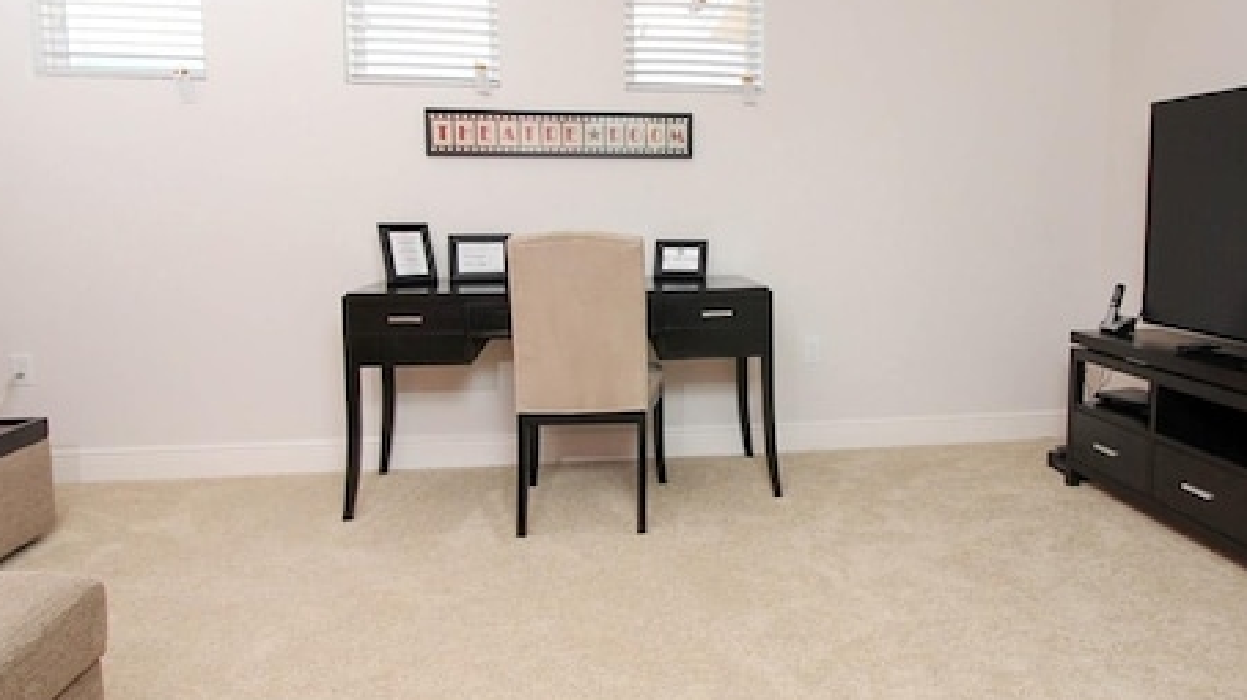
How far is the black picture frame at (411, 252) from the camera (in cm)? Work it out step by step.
Endpoints: (407, 223), (407, 289)
Physical size: about 24.6 cm
Apparent size = 289 - 223 = 66 px
Focal length: about 740 px
Depth = focal length * physical size / apparent size = 740 * 24.6 / 66 = 275.8 cm
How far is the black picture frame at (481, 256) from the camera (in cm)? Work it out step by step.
Endpoints: (447, 258), (507, 258)
Physical size: about 22.7 cm
Apparent size = 507 - 447 = 60 px
Depth = focal length * physical size / apparent size = 740 * 22.7 / 60 = 280.0 cm
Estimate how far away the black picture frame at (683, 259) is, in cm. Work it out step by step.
Endpoints: (653, 261), (707, 261)
Physical size: about 21.5 cm
Apparent size = 707 - 653 = 54 px
Depth = focal length * physical size / apparent size = 740 * 21.5 / 54 = 294.6 cm
